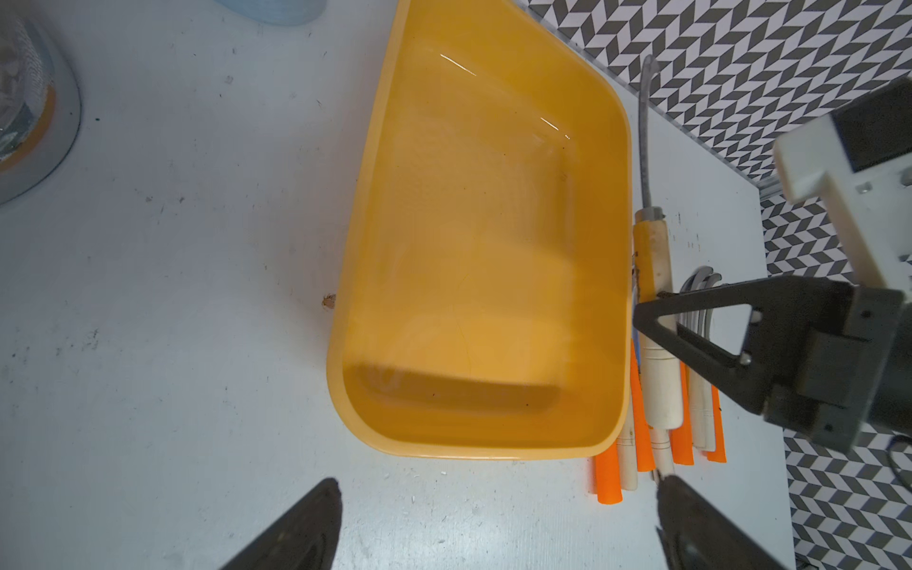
1. Coming at the small sickle at column 659, row 375 from the side opposite the gripper: is that from the right or left in the image?
A: right
B: left
A
2. Is the small sickle at column 659, row 375 lost if only the left half of the frame is kept?
A: yes
B: no
A
